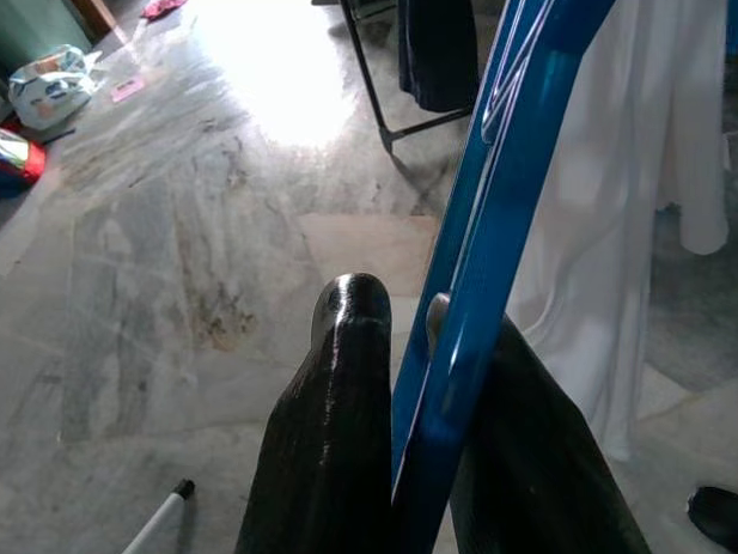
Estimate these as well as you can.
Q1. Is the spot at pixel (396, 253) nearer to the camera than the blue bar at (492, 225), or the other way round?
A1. The blue bar at (492, 225)

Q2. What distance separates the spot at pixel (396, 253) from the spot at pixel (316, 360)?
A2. 96.0 cm

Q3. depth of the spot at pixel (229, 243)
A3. 117.4 cm

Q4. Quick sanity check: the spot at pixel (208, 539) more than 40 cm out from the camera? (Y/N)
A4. Y

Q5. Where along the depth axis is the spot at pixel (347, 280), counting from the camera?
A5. 9.4 cm

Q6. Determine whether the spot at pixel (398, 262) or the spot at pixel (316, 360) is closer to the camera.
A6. The spot at pixel (316, 360)

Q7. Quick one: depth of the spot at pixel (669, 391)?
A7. 74.1 cm

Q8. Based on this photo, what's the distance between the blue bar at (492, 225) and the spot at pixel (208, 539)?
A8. 89.7 cm

